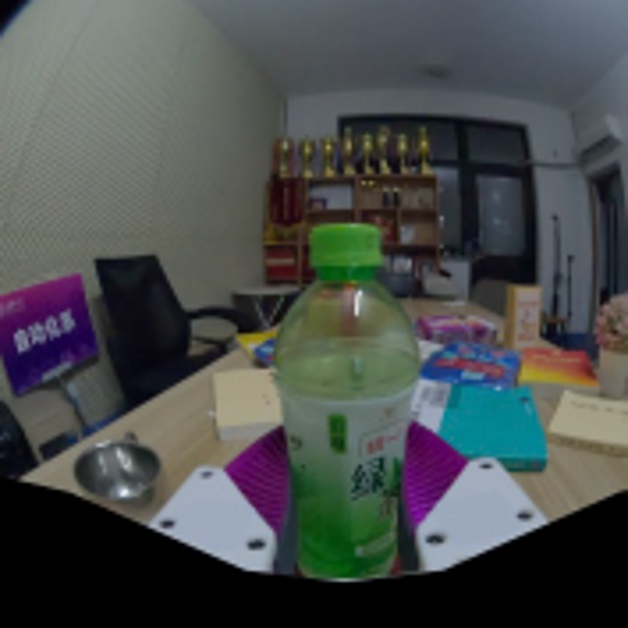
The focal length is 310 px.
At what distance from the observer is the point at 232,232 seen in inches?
101.62

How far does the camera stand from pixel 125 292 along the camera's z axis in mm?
1223

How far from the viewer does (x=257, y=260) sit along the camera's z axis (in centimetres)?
308.7

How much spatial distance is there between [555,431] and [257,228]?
3.050 m

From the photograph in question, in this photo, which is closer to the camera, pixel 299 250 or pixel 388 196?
pixel 388 196

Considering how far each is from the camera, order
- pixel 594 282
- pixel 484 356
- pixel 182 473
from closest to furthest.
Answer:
pixel 182 473 < pixel 484 356 < pixel 594 282

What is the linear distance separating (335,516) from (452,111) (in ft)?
12.350

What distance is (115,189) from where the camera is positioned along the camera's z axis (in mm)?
1299

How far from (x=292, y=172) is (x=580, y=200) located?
3.420m

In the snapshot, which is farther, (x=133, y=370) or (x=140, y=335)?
(x=140, y=335)

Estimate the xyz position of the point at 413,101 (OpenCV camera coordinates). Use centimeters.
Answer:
(105.6, -238.9, 274.1)

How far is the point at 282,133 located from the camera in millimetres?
3159

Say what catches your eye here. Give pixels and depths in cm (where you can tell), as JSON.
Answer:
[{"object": "black office chair", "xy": [154, 314], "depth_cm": 136.8}, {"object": "small metal bowl", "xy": [115, 470], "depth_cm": 16.8}, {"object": "purple sign", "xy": [44, 338]}, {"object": "cluttered desk", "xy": [161, 438], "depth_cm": 29.9}, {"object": "clear plastic bottle", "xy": [349, 402]}, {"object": "teal book", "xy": [498, 427], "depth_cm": 27.1}]

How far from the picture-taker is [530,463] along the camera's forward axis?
8.13 inches

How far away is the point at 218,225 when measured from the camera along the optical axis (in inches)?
92.45

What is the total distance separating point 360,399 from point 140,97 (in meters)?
1.989

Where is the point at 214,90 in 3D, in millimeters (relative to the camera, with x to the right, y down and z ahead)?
(-839, -1723, 1862)

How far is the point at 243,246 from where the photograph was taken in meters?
2.792
